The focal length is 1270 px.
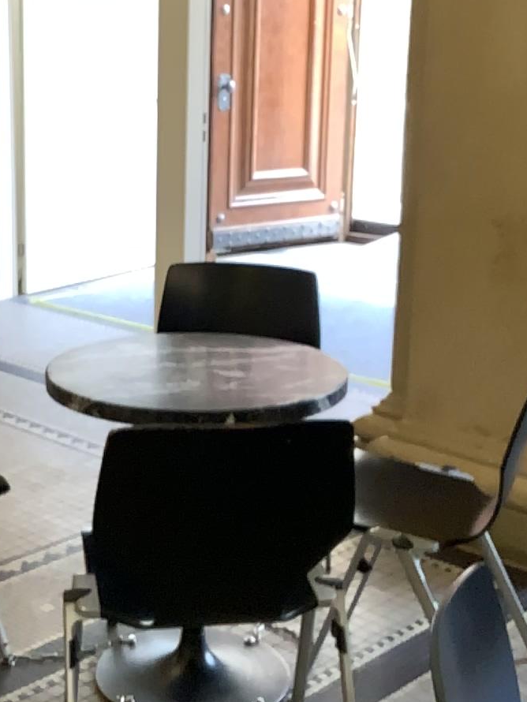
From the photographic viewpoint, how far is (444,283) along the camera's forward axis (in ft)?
12.1

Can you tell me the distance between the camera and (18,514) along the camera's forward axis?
12.3 feet

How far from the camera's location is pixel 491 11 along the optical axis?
3.41 metres

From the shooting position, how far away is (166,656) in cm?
279

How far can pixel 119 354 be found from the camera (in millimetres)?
2846

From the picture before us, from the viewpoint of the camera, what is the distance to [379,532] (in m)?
2.78

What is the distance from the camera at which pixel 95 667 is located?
277 centimetres

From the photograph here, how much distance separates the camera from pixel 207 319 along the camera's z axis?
127 inches

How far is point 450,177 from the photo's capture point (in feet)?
11.8
